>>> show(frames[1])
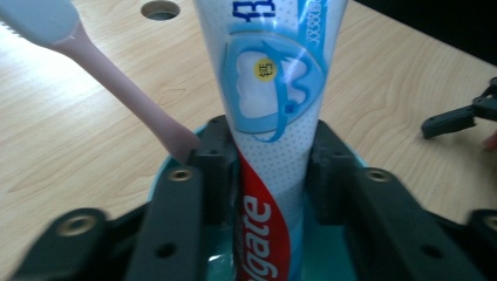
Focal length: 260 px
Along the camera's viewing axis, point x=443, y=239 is 5 cm out.
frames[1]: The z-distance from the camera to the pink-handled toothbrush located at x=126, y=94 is 7 cm.
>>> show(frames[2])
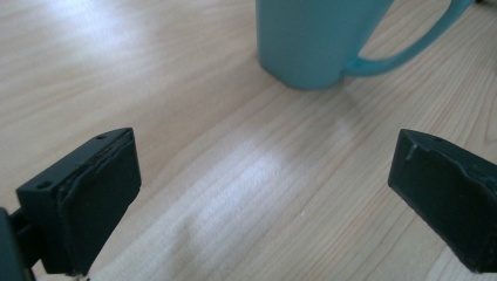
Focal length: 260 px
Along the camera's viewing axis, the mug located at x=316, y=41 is 15 cm out.
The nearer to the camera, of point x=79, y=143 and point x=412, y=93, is point x=79, y=143.
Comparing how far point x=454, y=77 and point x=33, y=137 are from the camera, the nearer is point x=33, y=137.
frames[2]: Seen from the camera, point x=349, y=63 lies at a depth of 17 cm.
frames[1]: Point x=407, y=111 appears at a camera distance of 27 cm.
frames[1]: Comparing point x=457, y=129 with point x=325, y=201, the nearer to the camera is point x=325, y=201.
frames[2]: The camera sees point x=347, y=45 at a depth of 15 cm.
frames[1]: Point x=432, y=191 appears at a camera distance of 22 cm.
